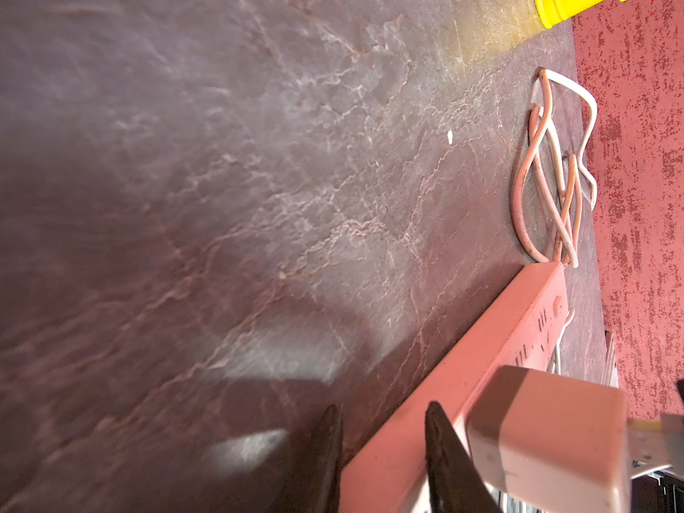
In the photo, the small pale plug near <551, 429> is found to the right of the gripper.
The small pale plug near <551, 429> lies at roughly 97 millimetres from the camera.
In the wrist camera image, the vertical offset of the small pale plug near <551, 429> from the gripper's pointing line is 5 millimetres down.
